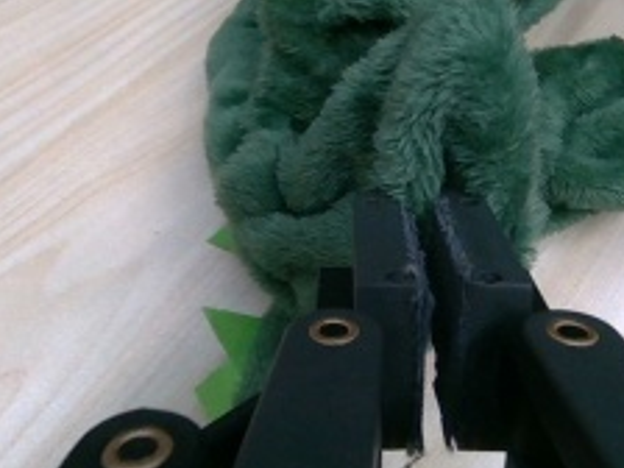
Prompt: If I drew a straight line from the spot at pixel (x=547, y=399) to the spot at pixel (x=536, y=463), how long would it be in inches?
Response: Approximately 0.5 inches.

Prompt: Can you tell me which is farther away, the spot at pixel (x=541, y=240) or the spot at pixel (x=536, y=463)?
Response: The spot at pixel (x=541, y=240).

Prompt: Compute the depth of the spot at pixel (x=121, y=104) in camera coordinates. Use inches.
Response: Approximately 8.4 inches.

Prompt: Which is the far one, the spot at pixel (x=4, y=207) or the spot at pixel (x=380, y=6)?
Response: The spot at pixel (x=4, y=207).

